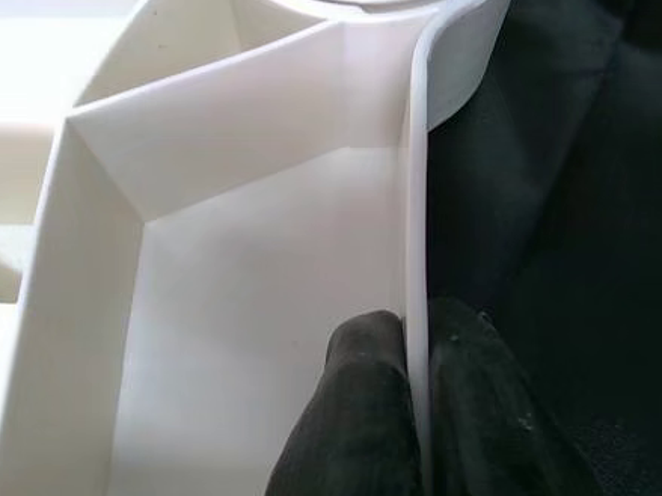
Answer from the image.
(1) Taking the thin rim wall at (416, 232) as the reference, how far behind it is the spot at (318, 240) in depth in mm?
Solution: About 56 millimeters further away.
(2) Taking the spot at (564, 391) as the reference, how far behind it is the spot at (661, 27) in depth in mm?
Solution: About 40 millimeters further away.
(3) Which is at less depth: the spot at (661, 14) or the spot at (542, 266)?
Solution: The spot at (542, 266) sits closer.
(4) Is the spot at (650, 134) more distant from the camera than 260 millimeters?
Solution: no
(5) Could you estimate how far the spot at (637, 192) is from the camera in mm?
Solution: The spot at (637, 192) sits about 139 millimeters away.
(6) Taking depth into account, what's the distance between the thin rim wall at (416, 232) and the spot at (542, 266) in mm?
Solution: My estimate is 58 millimeters.
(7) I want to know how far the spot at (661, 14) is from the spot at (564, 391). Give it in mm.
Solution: Just about 106 millimeters.
